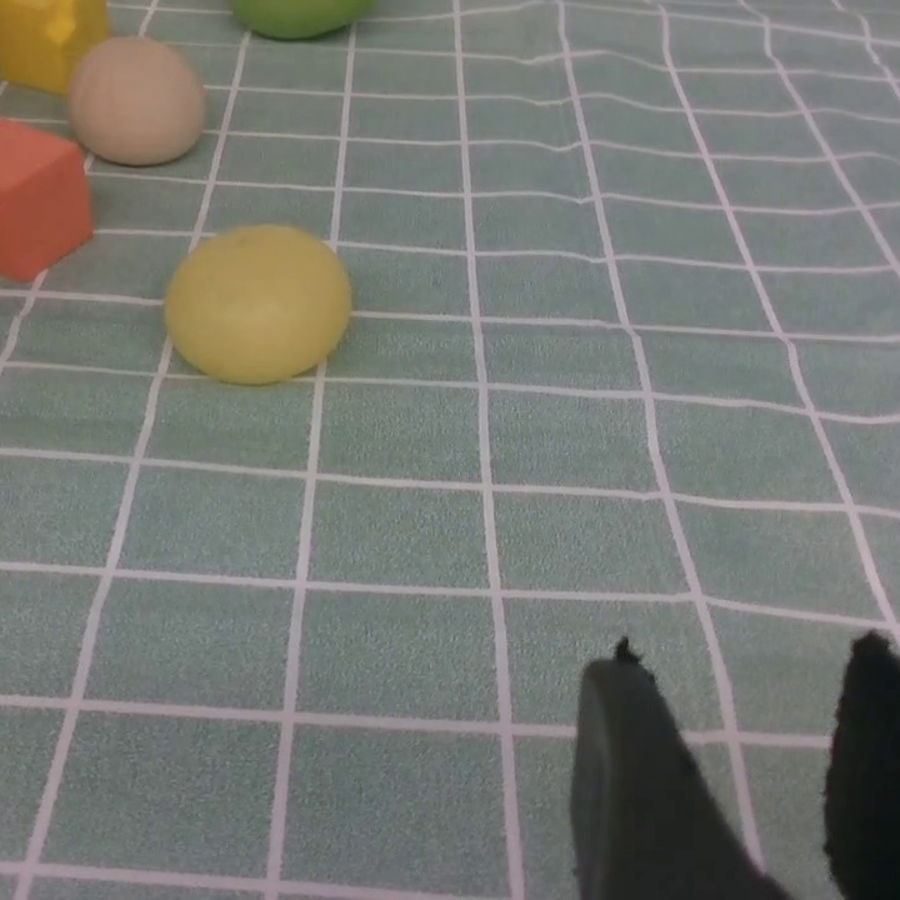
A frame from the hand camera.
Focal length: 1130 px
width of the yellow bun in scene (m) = 0.051
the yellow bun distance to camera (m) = 0.296
